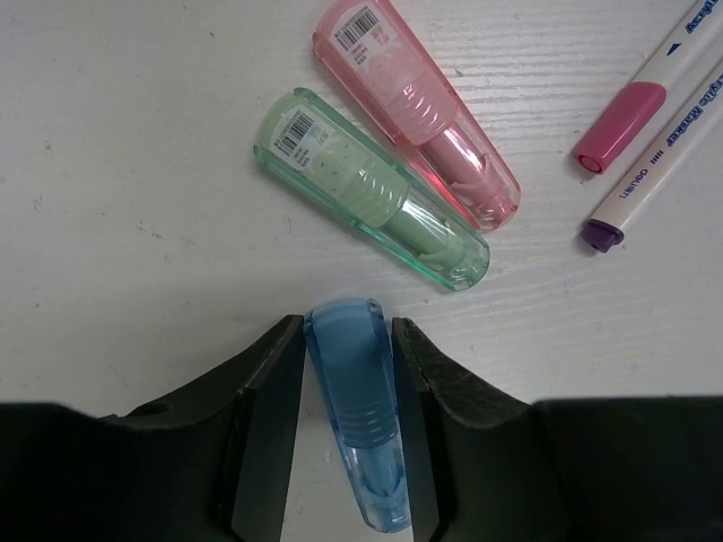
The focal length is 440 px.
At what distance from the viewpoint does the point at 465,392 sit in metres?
0.082

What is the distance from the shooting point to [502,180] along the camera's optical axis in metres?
0.142

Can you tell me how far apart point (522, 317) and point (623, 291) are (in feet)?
0.125

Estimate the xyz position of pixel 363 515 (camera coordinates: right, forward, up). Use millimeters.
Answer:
(-1, 159, -86)

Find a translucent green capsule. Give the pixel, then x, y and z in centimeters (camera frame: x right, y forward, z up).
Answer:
[373, 188], at (0.3, 13.6, 2.8)

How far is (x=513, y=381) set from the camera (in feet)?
0.526

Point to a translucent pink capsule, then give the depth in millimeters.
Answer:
[418,108], 134 millimeters

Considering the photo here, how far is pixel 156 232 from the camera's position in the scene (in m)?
0.146

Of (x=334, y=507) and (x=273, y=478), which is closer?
(x=273, y=478)

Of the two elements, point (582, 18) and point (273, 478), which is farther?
point (582, 18)

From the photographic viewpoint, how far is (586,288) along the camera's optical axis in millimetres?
157

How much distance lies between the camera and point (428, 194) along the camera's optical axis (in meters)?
0.141

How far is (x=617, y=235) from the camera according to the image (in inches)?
5.70

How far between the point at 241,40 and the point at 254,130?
2.8cm

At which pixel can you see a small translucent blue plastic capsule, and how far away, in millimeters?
(359,417), 145 millimeters

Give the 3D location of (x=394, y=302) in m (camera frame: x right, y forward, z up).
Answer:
(0.010, 0.154, -0.009)

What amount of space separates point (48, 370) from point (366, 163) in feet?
0.422

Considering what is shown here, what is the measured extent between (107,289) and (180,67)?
0.077m

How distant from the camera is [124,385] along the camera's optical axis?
15.2 cm
